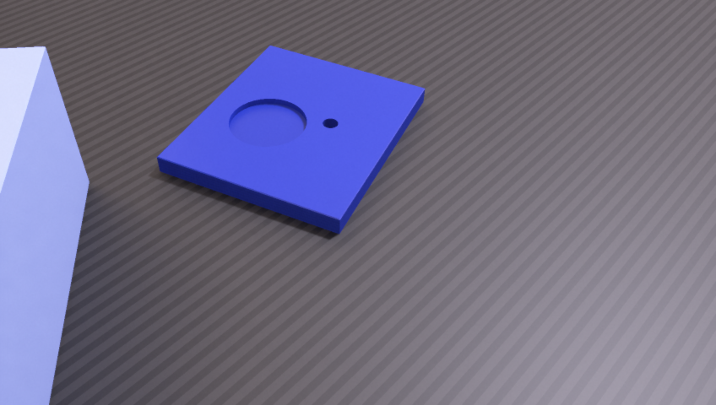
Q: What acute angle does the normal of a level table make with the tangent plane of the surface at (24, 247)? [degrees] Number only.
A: 0
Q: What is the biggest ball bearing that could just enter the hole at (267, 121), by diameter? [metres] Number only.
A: 0.05
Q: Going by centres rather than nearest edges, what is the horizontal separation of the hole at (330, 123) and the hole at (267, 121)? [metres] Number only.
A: 0.04
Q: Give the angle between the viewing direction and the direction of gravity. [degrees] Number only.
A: 45
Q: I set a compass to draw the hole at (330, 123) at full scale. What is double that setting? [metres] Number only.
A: 0.01
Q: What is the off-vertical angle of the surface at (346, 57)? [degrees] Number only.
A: 90
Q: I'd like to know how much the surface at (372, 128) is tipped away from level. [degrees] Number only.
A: 0
